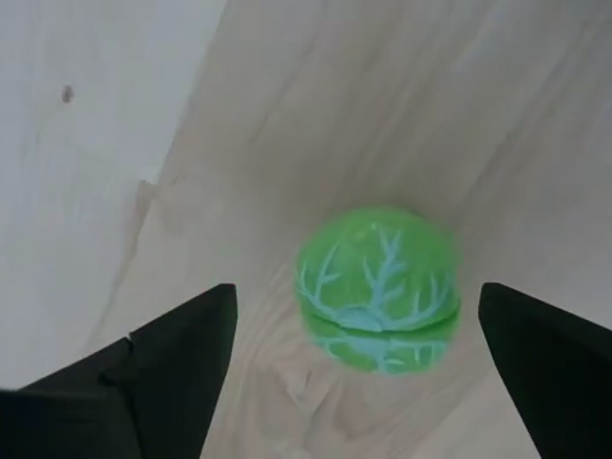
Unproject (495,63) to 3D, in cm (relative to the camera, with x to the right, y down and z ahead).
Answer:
(5.4, -4.7, 11.5)

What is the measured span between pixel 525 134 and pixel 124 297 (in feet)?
0.49

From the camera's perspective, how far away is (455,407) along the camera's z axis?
0.514 feet

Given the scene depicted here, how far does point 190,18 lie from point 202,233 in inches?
2.62

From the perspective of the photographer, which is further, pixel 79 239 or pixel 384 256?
pixel 79 239

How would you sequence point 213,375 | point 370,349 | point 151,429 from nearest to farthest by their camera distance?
point 151,429, point 213,375, point 370,349

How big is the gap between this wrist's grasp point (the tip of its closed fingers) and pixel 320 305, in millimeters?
12

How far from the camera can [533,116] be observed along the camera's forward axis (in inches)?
4.66

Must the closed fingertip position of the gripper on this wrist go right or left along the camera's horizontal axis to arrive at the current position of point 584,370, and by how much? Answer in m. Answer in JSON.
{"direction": "right", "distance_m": 0.033}

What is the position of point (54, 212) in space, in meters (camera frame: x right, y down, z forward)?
(-0.088, -0.006, 0.148)

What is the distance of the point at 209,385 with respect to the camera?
0.294ft

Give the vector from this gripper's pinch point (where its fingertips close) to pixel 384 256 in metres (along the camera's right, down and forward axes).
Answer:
(0.005, -0.013, -0.002)

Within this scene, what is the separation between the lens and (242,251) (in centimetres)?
14.4

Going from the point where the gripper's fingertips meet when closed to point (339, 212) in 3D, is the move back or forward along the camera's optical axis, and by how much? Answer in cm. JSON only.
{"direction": "forward", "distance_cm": 2.6}

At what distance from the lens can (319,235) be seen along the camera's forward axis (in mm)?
122

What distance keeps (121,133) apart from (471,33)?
0.360ft

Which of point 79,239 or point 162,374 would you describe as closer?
point 162,374

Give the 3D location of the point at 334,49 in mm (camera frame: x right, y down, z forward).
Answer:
(8, -52, 118)

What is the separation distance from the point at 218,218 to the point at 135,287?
4.4 centimetres

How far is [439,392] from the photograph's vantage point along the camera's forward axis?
0.509 feet

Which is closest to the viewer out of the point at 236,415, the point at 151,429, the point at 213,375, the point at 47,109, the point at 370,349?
the point at 151,429

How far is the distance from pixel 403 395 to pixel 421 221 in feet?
0.26

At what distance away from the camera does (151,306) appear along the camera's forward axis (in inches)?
6.18

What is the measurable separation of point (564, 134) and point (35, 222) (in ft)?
0.58

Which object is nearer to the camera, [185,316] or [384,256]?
[185,316]

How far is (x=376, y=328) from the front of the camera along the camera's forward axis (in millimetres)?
108

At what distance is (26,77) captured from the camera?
13.2 cm
